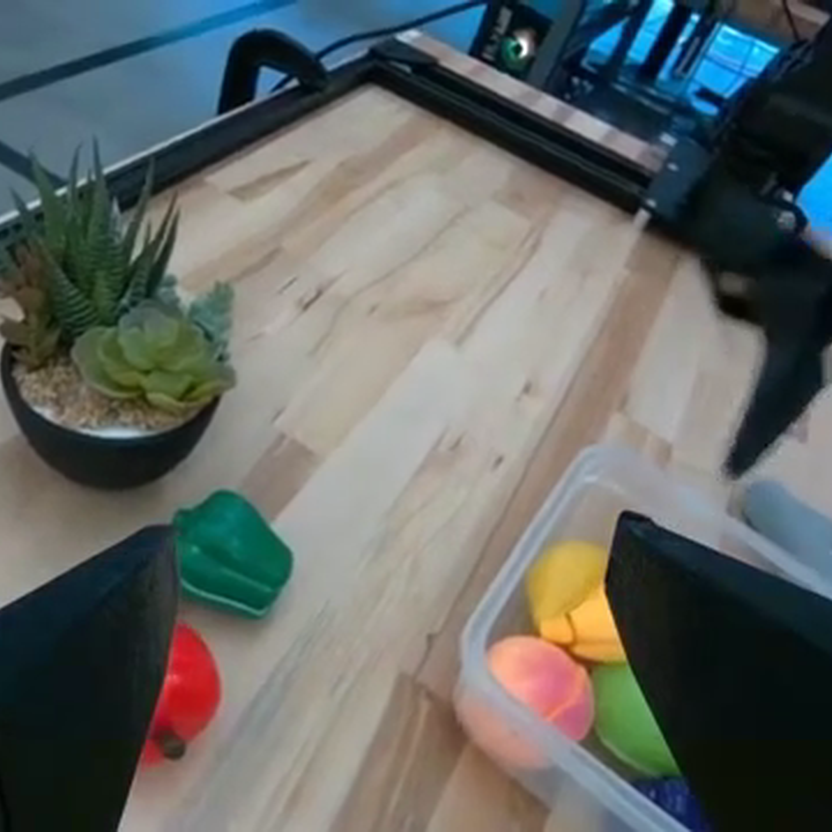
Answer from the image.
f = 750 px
**Question:** Pulling the red pepper near (186, 708) to centre it in the picture: is the trailing edge its left or right side? Format: JSON
**Answer:** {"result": "left"}

**Question:** Going from the top of the image toward the bottom, which do you get to later: the red pepper near (186, 708) or the green pepper near (232, 551)? Format: JSON
**Answer:** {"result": "the red pepper"}

